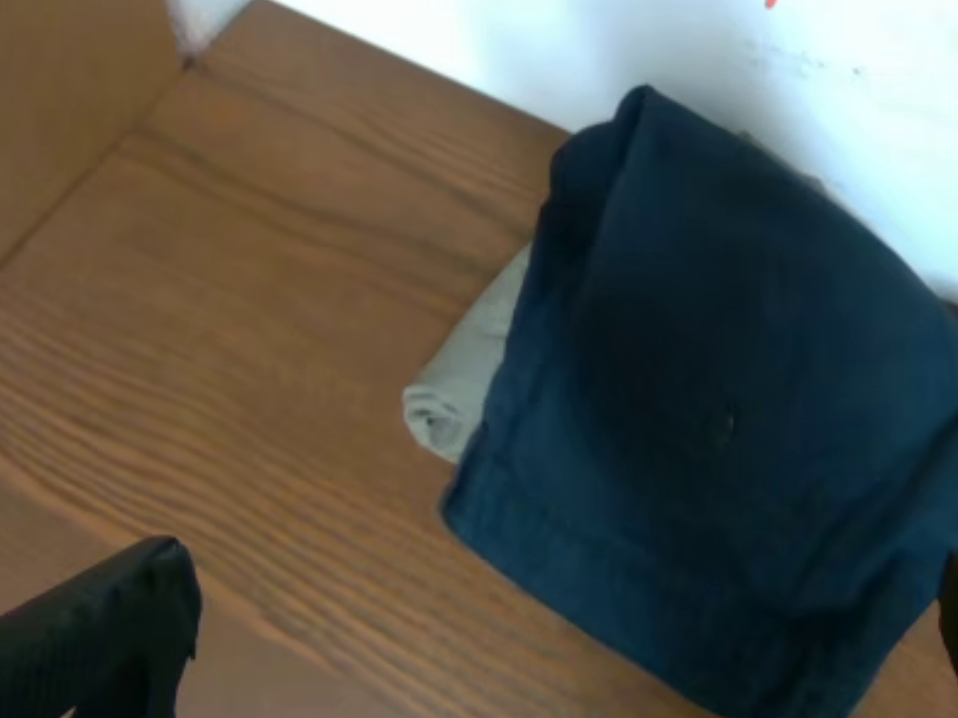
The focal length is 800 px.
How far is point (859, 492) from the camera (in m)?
0.380
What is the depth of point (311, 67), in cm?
55.6
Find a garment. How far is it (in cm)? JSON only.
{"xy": [731, 467], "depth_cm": 38.0}
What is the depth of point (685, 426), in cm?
38.3
